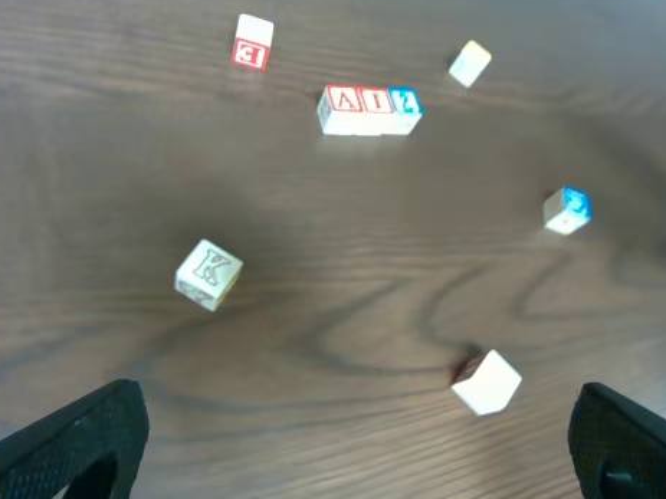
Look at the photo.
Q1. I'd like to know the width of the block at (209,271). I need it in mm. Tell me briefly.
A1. The block at (209,271) has a width of 32 mm.

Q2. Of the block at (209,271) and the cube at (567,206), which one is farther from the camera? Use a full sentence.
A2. Of the cube at (567,206) and the block at (209,271), the one with the larger depth is the cube.

